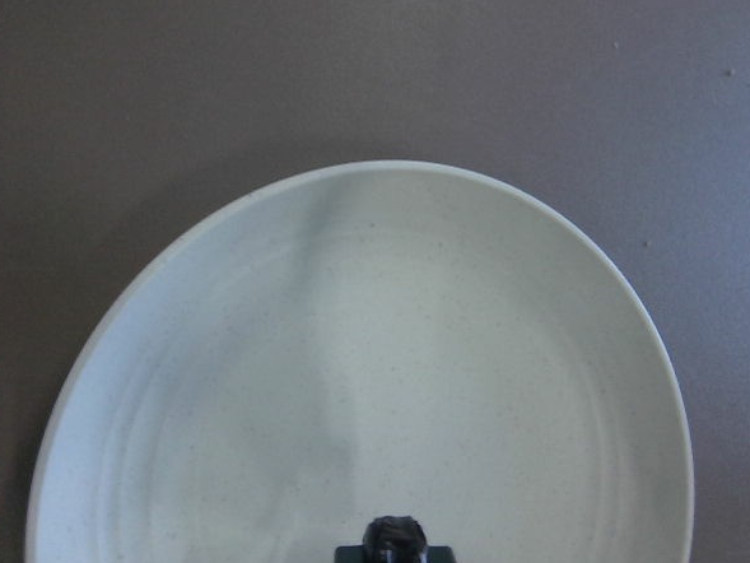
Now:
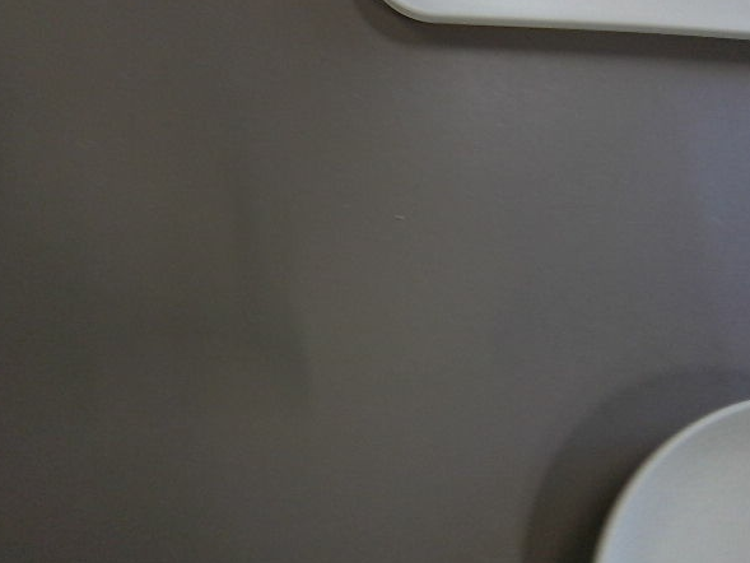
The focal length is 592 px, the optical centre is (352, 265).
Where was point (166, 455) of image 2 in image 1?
out of view
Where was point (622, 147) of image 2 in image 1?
out of view
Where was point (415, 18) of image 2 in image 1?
out of view
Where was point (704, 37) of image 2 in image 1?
out of view
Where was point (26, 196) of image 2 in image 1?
out of view
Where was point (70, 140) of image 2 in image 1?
out of view
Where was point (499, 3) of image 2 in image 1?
out of view
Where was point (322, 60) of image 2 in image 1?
out of view
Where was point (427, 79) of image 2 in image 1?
out of view
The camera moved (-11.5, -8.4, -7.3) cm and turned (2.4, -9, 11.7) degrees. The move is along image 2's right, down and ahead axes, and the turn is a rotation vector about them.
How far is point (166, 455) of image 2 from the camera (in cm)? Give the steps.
In image 1: out of view, so can't triangulate
Estimated depth ≈ 24.7 cm
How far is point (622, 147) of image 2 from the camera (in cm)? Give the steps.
In image 1: out of view, so can't triangulate
Estimated depth ≈ 29.1 cm
